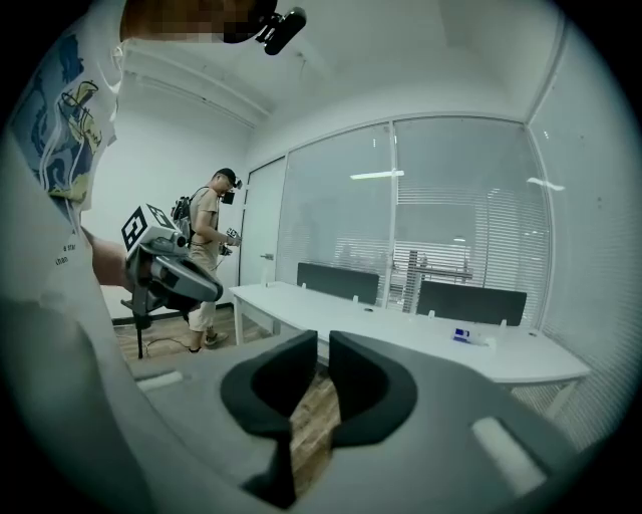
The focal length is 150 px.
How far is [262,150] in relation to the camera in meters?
2.034

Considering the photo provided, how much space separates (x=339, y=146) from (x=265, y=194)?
3.846 feet

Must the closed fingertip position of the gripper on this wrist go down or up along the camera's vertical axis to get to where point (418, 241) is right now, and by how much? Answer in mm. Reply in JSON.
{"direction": "up", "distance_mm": 157}

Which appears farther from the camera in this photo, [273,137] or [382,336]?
[273,137]

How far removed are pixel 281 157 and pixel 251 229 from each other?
1.101m

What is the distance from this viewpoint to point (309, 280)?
1428 millimetres

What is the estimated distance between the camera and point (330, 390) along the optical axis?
3.375ft

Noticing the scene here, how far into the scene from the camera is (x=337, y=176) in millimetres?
1326

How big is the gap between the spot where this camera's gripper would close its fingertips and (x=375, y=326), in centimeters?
80.2

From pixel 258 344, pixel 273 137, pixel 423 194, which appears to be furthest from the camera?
pixel 273 137

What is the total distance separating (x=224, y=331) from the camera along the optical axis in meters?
1.652

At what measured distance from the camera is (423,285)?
905 millimetres

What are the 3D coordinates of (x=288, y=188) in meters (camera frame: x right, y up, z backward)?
(-0.389, 0.797, -1.663)

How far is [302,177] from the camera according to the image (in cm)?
155.5

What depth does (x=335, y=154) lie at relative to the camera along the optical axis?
1.340 metres

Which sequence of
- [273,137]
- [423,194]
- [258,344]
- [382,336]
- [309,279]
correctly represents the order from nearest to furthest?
1. [258,344]
2. [382,336]
3. [423,194]
4. [309,279]
5. [273,137]

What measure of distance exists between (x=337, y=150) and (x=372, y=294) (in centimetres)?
139.7

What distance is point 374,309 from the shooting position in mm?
1015

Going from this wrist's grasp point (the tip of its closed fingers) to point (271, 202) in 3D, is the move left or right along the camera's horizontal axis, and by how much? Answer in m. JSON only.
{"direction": "left", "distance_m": 0.649}

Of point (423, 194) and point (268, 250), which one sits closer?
point (423, 194)

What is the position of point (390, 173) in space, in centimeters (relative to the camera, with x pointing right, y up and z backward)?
(56.0, 67.1, -107.0)

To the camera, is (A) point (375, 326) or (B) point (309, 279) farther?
(B) point (309, 279)

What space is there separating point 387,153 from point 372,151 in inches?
5.50

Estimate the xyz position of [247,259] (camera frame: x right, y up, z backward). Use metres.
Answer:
(-1.115, -0.053, -2.129)

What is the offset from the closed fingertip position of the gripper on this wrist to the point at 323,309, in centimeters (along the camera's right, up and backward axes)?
(2.0, -30.7, -87.1)

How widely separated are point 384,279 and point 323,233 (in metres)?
0.675

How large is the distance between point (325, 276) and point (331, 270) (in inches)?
3.23
